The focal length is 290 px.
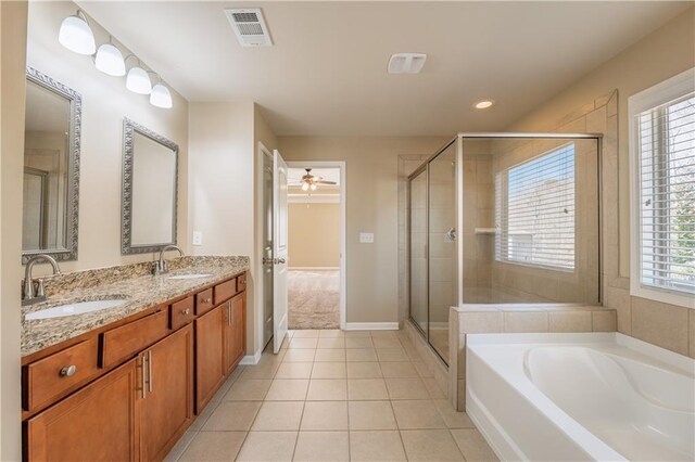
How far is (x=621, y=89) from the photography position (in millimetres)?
1865

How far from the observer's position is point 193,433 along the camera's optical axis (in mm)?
1694

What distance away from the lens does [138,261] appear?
2016 mm

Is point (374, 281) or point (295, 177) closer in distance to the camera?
point (374, 281)

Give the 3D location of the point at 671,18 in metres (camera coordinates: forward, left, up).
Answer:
(1.56, -1.76, 1.15)

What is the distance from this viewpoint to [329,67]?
205 cm

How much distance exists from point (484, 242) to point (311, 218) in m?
6.46

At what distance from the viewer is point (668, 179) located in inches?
63.1

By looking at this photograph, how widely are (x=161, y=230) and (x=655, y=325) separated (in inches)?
131

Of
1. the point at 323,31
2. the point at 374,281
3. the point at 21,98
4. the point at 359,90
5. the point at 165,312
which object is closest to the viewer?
the point at 21,98

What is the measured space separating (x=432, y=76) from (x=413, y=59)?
0.32 m

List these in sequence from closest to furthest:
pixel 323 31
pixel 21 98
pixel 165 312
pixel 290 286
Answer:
pixel 21 98 → pixel 165 312 → pixel 323 31 → pixel 290 286

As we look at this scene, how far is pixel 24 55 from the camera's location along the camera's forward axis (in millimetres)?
765

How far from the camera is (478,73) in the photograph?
2.14 m

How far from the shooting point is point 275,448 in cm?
158

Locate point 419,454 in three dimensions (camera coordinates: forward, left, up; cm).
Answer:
(153, -39, -120)

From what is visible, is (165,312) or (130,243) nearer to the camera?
(165,312)

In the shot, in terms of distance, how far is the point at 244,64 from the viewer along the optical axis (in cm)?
202

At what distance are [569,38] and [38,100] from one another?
114 inches

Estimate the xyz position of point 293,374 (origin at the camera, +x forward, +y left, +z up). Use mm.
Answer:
(2398, 449, -1202)

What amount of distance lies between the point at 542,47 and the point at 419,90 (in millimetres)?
857

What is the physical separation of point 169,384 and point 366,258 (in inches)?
95.3

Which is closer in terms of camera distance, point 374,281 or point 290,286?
point 374,281
